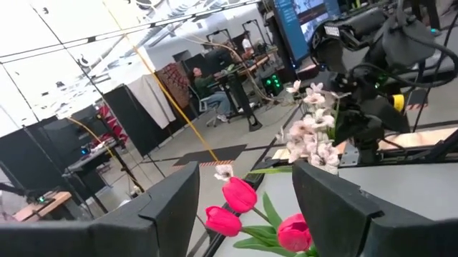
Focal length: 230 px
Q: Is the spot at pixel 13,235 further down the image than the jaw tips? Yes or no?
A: Yes.
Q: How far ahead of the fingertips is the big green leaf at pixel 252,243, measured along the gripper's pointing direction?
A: 5.3 inches.
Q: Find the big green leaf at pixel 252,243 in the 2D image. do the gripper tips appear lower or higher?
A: Higher.
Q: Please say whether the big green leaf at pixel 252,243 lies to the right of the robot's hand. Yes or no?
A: Yes.
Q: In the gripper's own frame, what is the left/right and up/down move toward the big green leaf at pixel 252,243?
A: Right 0.7 inches and down 7.2 inches.
